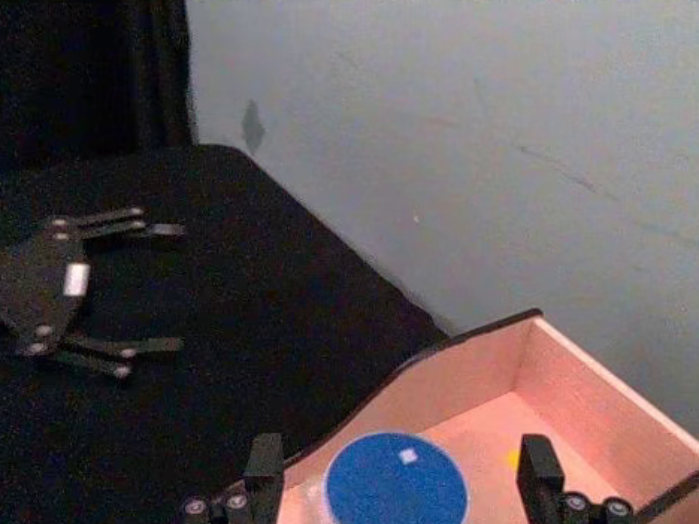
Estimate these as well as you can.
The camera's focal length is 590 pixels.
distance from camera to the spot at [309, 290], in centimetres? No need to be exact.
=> 55
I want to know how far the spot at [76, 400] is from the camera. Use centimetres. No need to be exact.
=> 43
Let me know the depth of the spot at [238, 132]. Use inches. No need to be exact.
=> 32
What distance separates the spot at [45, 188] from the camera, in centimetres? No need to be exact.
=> 69
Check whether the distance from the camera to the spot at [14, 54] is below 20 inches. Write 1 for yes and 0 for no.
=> 0
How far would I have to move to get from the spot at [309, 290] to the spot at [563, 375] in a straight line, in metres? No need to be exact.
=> 0.30
